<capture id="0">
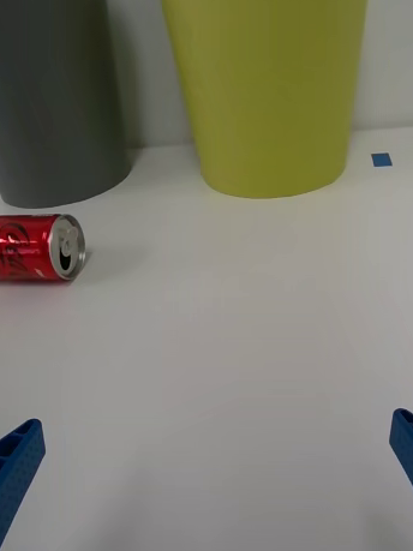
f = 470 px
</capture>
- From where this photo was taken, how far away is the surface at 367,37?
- 53.4 cm
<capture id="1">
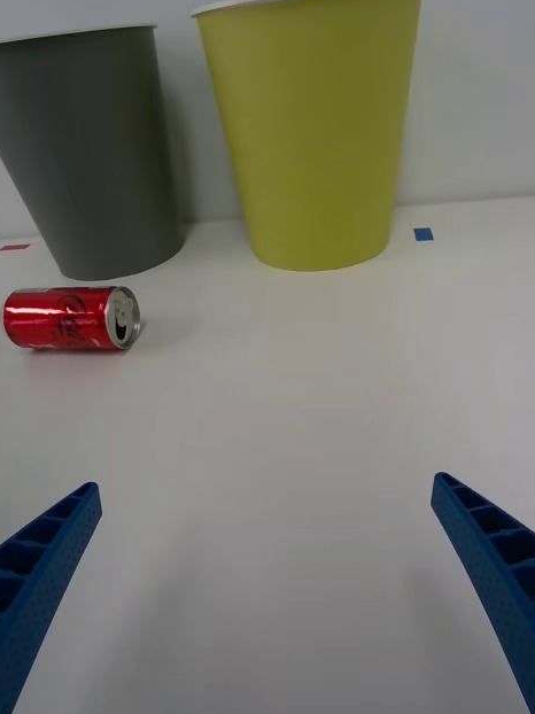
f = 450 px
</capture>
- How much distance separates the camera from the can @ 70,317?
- 36.1 cm
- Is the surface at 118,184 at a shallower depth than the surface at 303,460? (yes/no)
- no
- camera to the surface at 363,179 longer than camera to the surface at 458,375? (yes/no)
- yes
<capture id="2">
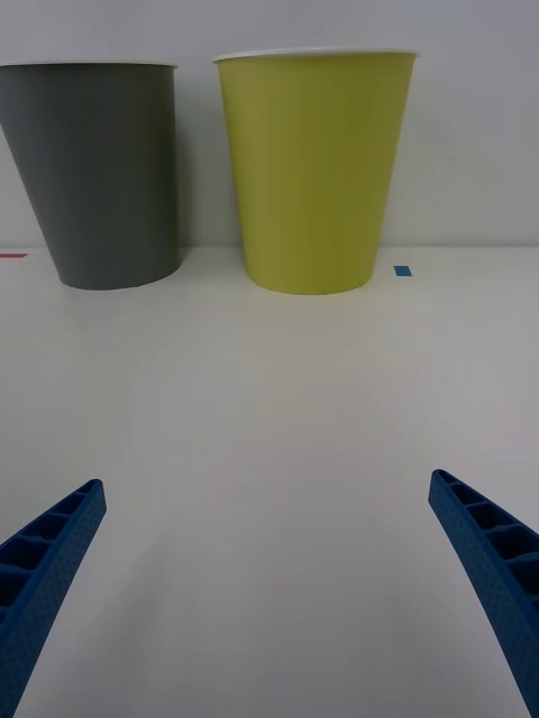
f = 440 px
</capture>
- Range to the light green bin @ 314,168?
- 41.7 cm
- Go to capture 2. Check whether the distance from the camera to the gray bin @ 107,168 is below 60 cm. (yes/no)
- yes
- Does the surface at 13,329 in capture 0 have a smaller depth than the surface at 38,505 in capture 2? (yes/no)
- no
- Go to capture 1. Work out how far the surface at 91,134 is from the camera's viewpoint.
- 42.1 cm
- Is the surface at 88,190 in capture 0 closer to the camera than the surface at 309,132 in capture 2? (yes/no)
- no
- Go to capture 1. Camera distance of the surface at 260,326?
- 39.3 cm
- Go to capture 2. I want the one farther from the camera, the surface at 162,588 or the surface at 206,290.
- the surface at 206,290
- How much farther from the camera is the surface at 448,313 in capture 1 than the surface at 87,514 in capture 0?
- 15.5 cm
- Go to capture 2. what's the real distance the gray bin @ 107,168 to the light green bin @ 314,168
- 21.4 cm
